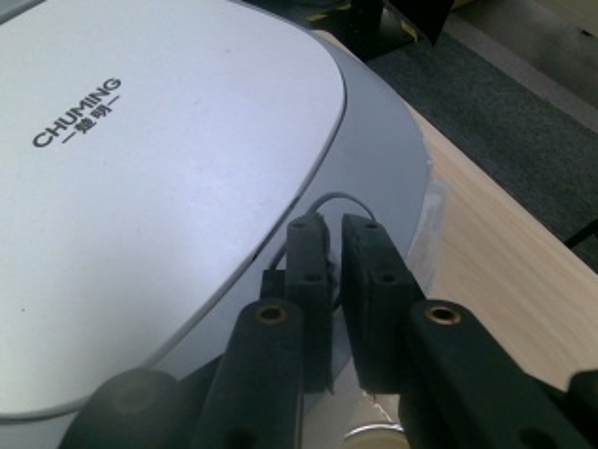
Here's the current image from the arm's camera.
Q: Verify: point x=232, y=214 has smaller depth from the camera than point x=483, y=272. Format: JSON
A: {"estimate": true}
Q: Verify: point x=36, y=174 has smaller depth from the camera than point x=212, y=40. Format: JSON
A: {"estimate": true}
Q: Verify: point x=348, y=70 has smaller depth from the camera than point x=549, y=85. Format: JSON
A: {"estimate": true}
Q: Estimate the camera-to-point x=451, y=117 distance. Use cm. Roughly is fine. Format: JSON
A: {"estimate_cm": 141}
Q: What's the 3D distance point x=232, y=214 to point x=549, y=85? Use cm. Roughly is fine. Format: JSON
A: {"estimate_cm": 176}
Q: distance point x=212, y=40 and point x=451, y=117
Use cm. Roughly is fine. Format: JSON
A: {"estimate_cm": 141}
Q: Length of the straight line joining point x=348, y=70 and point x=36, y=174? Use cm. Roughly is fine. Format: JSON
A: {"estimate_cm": 11}
